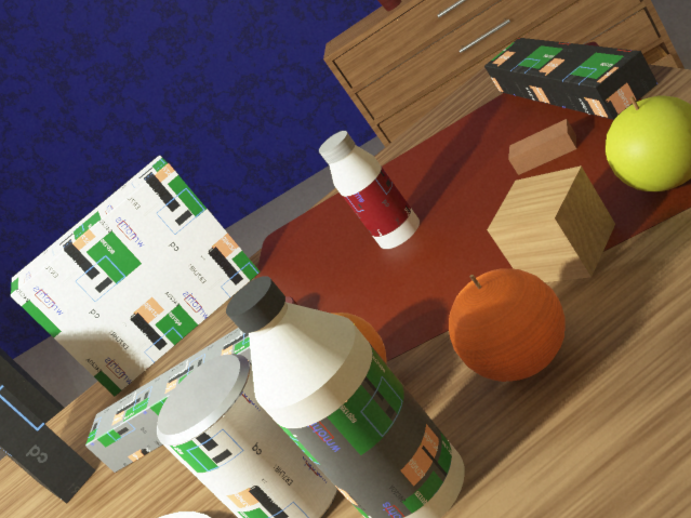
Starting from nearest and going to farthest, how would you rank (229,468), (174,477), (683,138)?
(229,468), (683,138), (174,477)

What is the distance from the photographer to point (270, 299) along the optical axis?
17.11 inches

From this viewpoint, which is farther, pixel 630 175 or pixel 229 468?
pixel 630 175

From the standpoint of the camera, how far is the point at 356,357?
1.463ft

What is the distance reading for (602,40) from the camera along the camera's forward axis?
2.413 metres

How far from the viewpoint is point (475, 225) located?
71.3 cm

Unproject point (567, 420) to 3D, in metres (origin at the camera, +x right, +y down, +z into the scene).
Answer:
(0.126, 0.092, 0.483)

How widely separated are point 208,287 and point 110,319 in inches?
4.20

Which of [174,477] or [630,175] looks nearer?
[630,175]

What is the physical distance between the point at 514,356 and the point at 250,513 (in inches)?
7.58

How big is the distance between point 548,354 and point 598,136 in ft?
0.884

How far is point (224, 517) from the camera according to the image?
60.6 cm

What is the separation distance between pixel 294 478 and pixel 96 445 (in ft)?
0.948

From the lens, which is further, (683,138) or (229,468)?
(683,138)

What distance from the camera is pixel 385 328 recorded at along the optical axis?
0.672 metres

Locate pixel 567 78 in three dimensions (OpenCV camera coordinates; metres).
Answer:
(0.192, -0.157, 0.738)

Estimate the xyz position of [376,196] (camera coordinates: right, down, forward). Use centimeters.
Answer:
(2.8, -5.5, 74.4)

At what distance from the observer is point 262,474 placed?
51.4 cm

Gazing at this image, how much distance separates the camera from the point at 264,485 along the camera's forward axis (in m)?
0.517

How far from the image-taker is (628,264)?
1.826 feet

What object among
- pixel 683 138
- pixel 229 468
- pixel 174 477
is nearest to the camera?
pixel 229 468

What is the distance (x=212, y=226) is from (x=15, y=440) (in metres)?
0.286

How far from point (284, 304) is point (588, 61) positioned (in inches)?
16.86
